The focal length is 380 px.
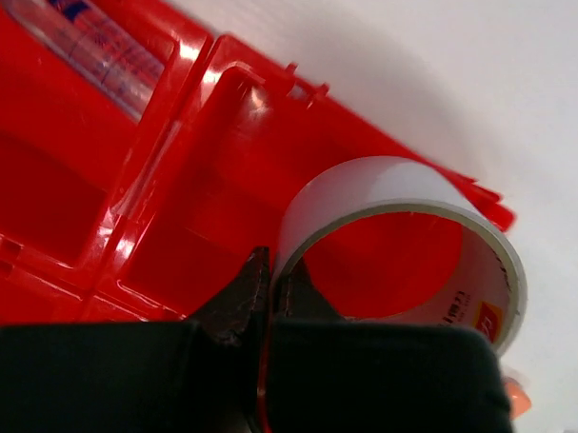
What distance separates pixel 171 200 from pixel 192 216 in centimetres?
7.4

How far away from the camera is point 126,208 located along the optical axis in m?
0.15

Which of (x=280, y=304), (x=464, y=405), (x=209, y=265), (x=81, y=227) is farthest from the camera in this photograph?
(x=209, y=265)

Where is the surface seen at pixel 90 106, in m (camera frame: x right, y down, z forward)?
(-0.112, -0.062, 0.211)

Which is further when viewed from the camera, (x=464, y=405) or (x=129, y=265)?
(x=129, y=265)

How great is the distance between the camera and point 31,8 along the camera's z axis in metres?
0.18

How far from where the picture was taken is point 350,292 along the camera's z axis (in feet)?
0.82

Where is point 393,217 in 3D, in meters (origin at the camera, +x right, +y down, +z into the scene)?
(0.067, 0.001, 0.237)

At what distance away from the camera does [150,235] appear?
0.527ft

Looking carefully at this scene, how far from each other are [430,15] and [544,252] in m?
0.17

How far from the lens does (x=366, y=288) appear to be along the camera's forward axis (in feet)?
0.82

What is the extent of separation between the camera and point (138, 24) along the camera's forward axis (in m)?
0.13

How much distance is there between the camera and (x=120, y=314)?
0.17 metres

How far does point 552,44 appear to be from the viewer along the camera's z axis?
8.21 inches

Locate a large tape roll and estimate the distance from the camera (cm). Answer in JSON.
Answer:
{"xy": [370, 191], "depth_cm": 12.2}

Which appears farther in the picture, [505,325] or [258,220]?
[258,220]

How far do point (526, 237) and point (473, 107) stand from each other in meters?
0.10

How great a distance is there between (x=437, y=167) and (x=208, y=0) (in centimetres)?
14.9
